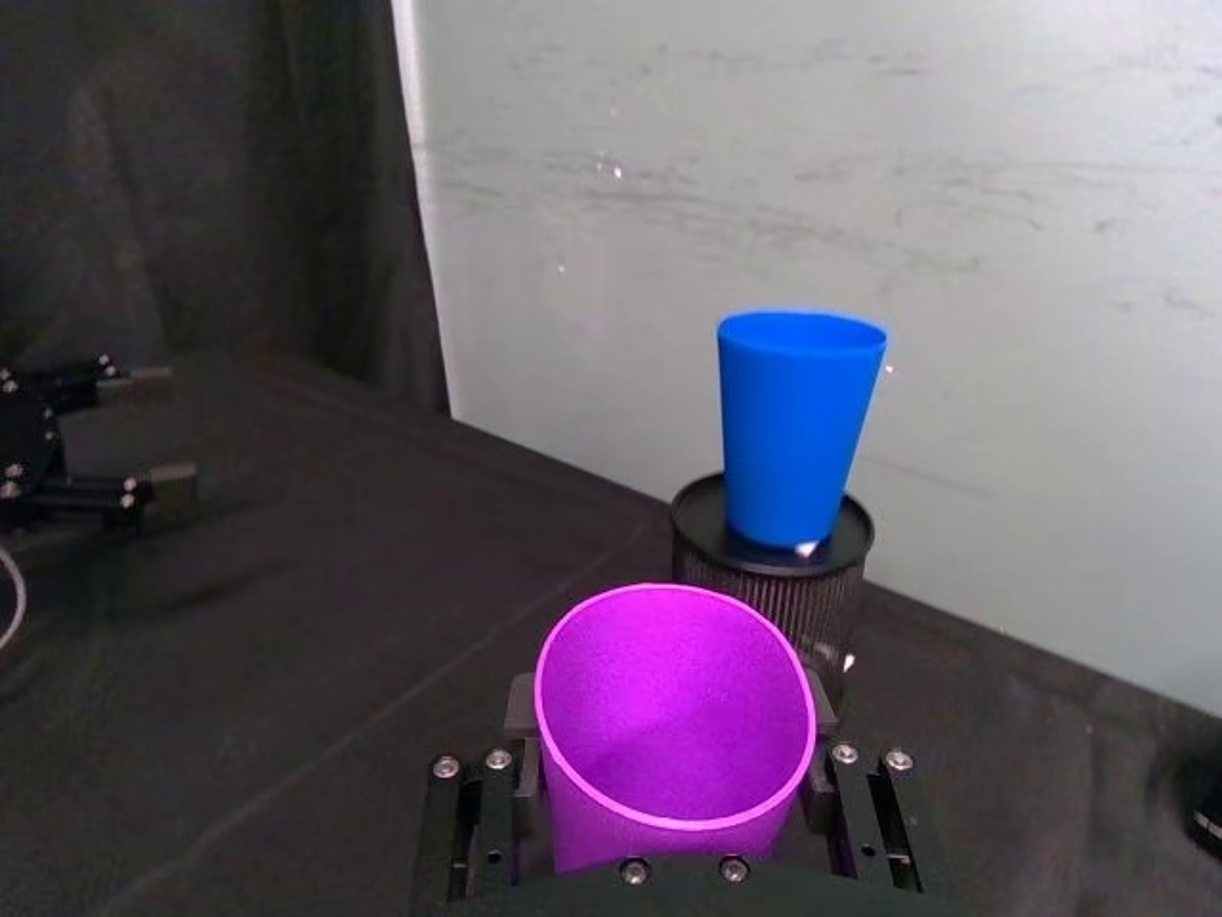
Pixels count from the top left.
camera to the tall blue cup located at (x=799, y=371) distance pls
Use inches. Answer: I'd say 10.2 in.
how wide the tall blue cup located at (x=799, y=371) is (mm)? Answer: Something like 51 mm.
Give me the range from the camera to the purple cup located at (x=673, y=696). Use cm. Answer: Maybe 17.1 cm.
